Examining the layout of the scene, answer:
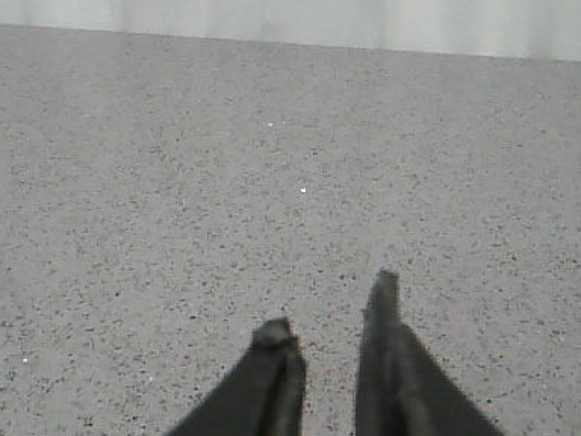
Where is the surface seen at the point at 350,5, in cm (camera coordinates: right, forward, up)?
(5.9, 72.4, 20.9)

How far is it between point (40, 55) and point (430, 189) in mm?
420

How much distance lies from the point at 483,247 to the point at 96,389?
241 millimetres

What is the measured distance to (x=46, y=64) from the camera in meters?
0.708

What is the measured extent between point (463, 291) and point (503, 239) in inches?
2.44

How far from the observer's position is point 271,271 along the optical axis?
0.443 m

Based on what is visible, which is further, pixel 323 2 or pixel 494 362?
pixel 323 2

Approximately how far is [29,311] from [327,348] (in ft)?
0.541

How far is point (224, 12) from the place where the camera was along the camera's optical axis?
2.457ft

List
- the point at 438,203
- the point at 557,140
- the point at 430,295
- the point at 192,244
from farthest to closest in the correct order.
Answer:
the point at 557,140
the point at 438,203
the point at 192,244
the point at 430,295

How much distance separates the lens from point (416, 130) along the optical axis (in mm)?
594

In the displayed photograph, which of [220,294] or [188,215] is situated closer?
[220,294]

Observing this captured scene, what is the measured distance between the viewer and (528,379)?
367 mm

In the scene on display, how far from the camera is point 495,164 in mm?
548

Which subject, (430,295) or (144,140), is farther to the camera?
(144,140)

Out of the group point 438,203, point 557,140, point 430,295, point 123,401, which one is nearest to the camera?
point 123,401

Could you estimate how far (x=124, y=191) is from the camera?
522mm

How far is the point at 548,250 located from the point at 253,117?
0.271 meters

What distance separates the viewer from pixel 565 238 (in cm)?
46.8

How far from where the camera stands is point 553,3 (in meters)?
0.692

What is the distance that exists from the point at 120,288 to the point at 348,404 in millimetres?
155

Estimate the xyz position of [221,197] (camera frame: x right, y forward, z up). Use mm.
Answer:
(-47, 513, 14)

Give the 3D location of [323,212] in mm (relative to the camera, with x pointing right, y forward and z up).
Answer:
(22, 495, 4)
